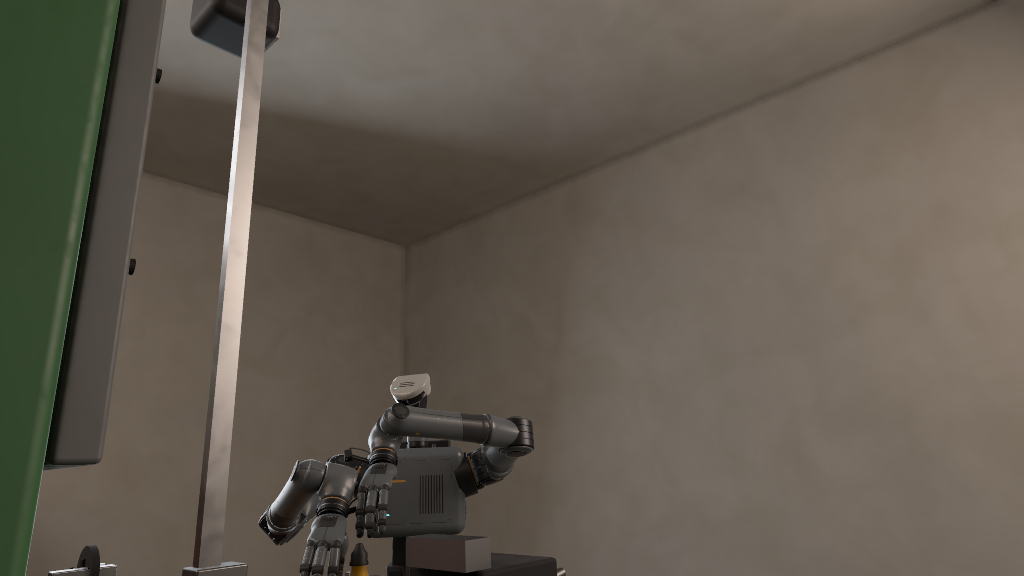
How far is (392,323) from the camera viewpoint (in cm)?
582.2

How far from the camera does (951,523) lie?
112.48 inches

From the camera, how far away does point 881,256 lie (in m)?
3.25

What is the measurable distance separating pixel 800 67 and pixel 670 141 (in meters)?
0.93

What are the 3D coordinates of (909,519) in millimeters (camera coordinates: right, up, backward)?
(1888, -1099, -2967)

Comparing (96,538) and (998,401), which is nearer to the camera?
(998,401)

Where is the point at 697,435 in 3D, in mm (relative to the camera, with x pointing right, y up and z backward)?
(1115, -887, -3757)

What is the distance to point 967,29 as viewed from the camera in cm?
317.3

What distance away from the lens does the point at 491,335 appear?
5105 millimetres

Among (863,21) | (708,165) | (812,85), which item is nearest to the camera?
(863,21)

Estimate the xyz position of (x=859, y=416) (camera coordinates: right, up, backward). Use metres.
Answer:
(1.773, -0.656, -3.189)

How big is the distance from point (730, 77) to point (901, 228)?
4.110ft

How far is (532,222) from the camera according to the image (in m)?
5.02

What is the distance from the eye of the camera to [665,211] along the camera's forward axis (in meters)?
4.19

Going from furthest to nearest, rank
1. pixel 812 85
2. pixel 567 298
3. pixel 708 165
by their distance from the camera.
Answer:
pixel 567 298
pixel 708 165
pixel 812 85

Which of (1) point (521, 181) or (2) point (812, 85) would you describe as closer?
(2) point (812, 85)

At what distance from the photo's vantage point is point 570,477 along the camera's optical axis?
4.33 metres

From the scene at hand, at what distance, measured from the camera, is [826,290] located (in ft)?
11.18

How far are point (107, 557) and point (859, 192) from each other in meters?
4.89

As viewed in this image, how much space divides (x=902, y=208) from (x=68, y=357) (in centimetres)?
363.0

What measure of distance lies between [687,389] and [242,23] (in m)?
3.21

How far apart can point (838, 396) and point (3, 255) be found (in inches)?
139.07

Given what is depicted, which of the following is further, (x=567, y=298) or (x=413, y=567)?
(x=567, y=298)
